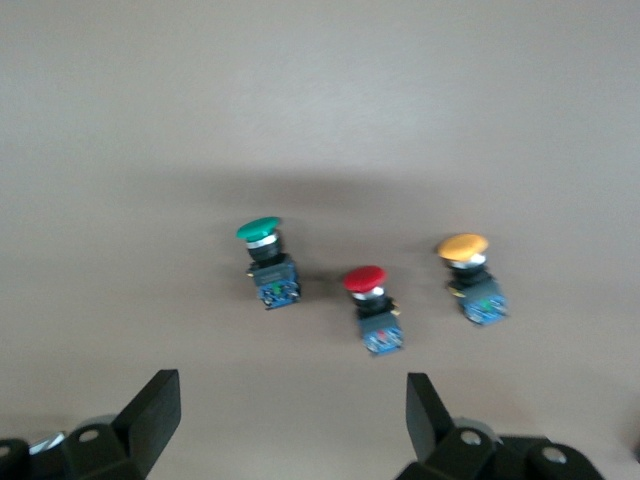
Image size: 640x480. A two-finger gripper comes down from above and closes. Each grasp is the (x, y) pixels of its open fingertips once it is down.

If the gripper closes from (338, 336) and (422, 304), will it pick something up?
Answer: Yes

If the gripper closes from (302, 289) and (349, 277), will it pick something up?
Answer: No

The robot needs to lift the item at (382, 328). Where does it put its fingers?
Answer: [[345, 317], [405, 298]]

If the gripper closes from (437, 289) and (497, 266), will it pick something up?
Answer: Yes

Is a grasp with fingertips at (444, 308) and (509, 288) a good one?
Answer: Yes

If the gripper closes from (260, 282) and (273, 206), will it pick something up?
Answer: No

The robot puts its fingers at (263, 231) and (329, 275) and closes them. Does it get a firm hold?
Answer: No

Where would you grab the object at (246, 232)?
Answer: [[240, 269], [302, 251]]

